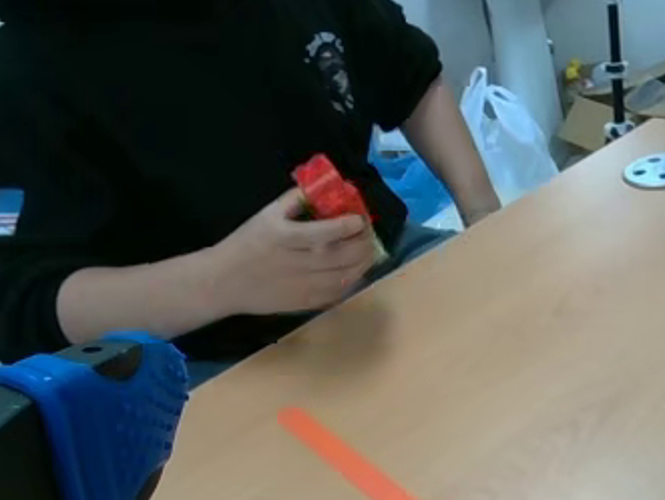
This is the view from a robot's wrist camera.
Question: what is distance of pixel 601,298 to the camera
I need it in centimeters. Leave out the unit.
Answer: 64.2

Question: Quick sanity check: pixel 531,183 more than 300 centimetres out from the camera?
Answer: no

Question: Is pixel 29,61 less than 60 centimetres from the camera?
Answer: no

